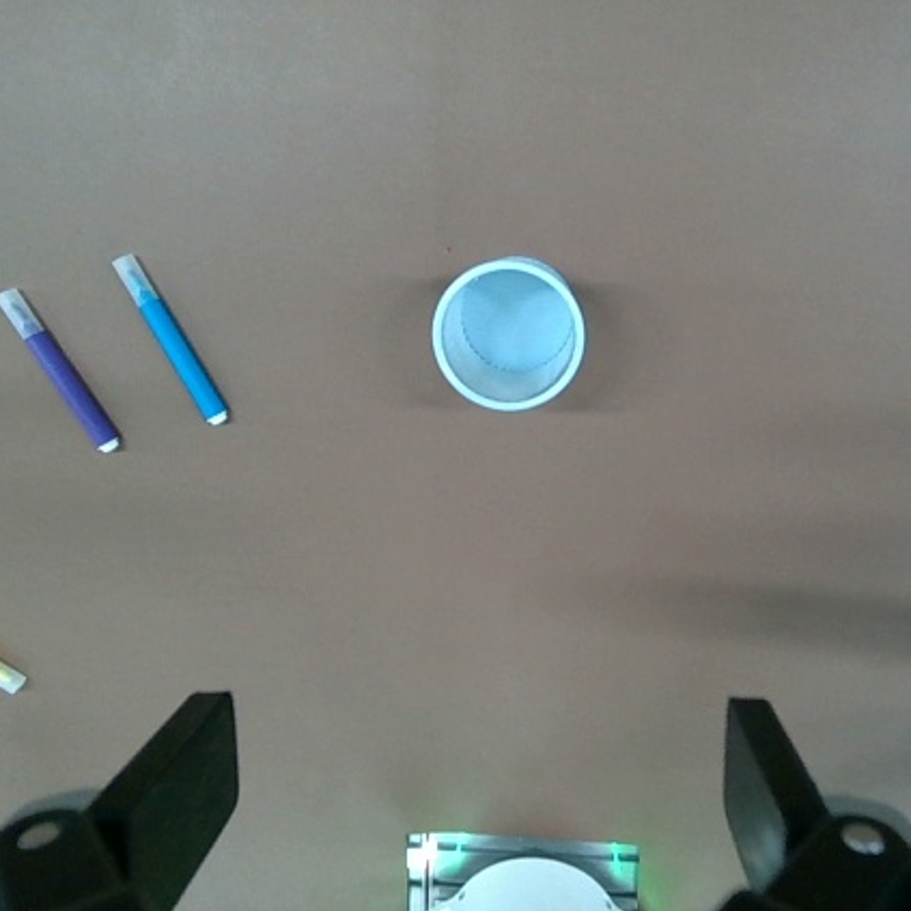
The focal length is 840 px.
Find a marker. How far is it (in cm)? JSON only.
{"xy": [11, 302], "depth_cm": 59.1}
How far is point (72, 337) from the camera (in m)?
0.60
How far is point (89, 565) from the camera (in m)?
0.65
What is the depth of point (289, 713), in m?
0.68
